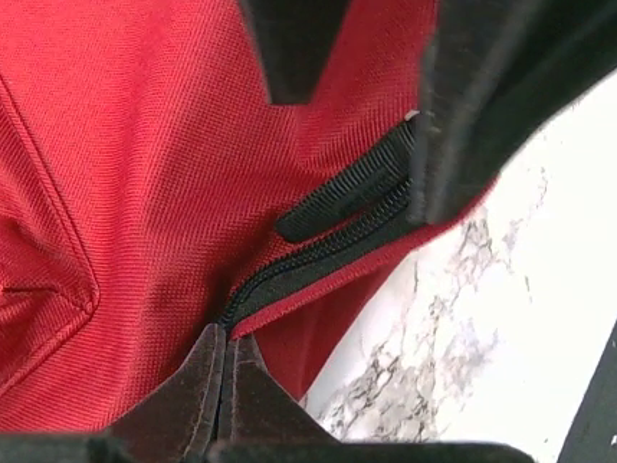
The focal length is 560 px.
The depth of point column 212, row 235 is 14.8 centimeters.
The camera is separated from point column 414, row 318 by 24.0 centimeters.
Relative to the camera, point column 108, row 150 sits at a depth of 16.0 centimeters.
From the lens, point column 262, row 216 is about 15.3 centimeters away.
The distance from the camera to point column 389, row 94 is 15.3 centimeters.
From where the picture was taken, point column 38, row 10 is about 18.0 centimeters away.
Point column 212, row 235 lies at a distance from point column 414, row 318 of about 12.1 centimeters.
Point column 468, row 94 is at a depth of 8.4 centimeters.
